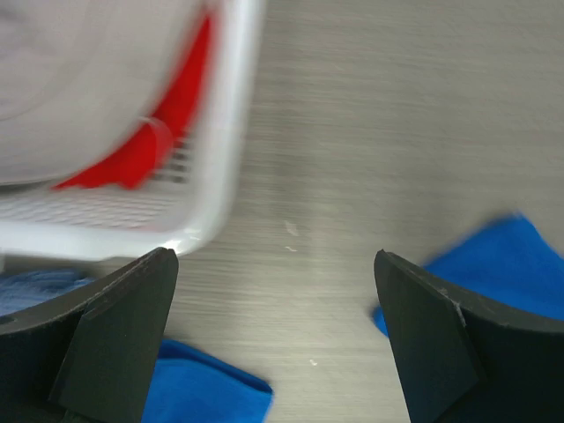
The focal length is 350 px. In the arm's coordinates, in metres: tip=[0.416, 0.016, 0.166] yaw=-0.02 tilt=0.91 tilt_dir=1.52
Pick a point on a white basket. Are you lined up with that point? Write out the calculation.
White basket: pixel (57, 216)
Where the gripper would land if lowered straight down: (268, 239)
Offset right in the picture ≈ -0.130 m
Offset up in the picture ≈ 0.017 m
Picture right, in the arm's axes = (cos(yaw), sin(yaw)) = (cos(-0.02), sin(-0.02)) = (1.000, -0.020)
Picture up, in the arm's axes = (-sin(yaw), cos(yaw)) = (0.020, 1.000)
Move = offset right · picture right + offset up · picture up = -0.130 · (1.000, -0.020) + 0.017 · (0.020, 1.000) = (-0.130, 0.020) m
Goal = tip + move = (0.416, 0.016) + (-0.130, 0.020) = (0.286, 0.036) m
Length of the move = √((-0.130)² + 0.020²) = 0.132 m
Lined up (within 0.02 m)? 0.132 ≥ 0.02, so no
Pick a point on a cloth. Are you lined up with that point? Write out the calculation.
Cloth: pixel (504, 263)
Where the gripper would land if lowered straight down: (268, 239)
Offset right in the picture ≈ 0.210 m
Offset up in the picture ≈ -0.022 m
Picture right, in the arm's axes = (cos(yaw), sin(yaw)) = (cos(-0.02), sin(-0.02)) = (1.000, -0.020)
Picture up, in the arm's axes = (-sin(yaw), cos(yaw)) = (0.020, 1.000)
Move = offset right · picture right + offset up · picture up = 0.210 · (1.000, -0.020) + (-0.022) · (0.020, 1.000) = (0.210, -0.026) m
Goal = tip + move = (0.416, 0.016) + (0.210, -0.026) = (0.626, -0.010) m
Length of the move = √(0.210² + (-0.026)²) = 0.212 m
Lined up (within 0.02 m)? 0.212 ≥ 0.02, so no
